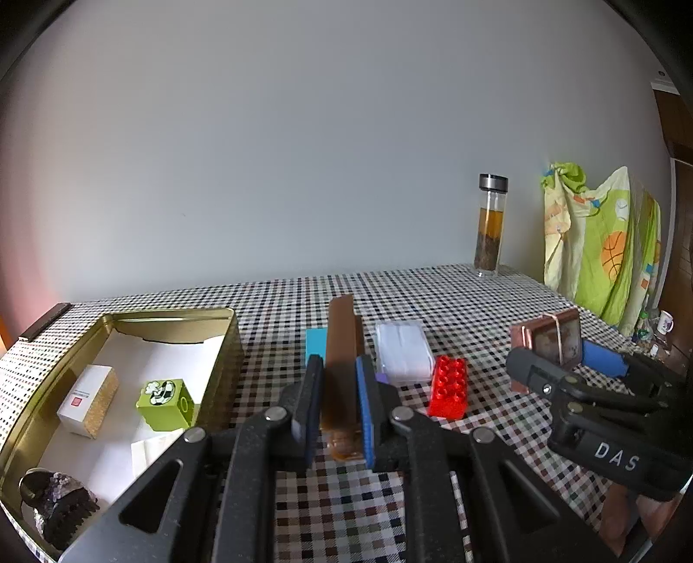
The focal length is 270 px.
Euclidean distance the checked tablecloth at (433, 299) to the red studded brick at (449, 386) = 21.8 cm
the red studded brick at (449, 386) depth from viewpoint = 20.0 cm
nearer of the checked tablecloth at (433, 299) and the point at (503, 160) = the checked tablecloth at (433, 299)
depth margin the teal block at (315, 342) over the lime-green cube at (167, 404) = 9.2 cm
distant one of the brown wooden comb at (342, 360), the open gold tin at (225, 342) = the open gold tin
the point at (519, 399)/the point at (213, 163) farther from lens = the point at (213, 163)
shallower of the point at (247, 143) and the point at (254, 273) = the point at (247, 143)
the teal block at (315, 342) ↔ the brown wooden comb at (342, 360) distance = 12.2 cm
